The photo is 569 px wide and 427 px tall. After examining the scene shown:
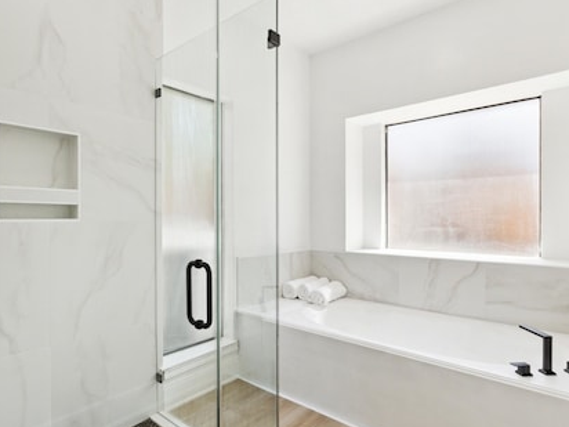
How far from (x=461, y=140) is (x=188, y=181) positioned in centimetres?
202

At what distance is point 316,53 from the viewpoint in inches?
120

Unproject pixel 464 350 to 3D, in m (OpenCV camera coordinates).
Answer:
(0.95, 0.73, 1.88)

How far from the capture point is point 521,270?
2.16 m

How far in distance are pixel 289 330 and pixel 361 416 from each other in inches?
24.6

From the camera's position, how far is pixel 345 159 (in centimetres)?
291

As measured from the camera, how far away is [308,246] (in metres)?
3.10

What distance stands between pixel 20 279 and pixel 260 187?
3.45 feet

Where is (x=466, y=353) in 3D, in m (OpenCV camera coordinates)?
(0.94, 0.73, 1.84)

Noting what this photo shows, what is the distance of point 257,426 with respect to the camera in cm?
152

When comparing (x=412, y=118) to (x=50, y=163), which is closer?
(x=50, y=163)

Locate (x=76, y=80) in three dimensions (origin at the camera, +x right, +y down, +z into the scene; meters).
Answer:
(-0.92, -0.58, 1.58)

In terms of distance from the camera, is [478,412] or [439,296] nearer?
[478,412]

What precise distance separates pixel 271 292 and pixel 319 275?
1.37 meters

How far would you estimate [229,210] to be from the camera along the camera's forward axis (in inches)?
60.7

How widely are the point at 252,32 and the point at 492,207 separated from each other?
1957 mm

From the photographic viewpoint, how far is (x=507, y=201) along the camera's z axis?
2409 mm

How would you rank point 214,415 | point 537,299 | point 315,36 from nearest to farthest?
point 214,415, point 537,299, point 315,36

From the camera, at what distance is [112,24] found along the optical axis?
171cm

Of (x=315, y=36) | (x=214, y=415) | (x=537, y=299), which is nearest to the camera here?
(x=214, y=415)

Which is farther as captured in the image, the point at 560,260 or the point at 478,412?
the point at 560,260

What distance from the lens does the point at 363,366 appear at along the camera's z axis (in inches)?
76.1

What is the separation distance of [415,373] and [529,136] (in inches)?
67.5
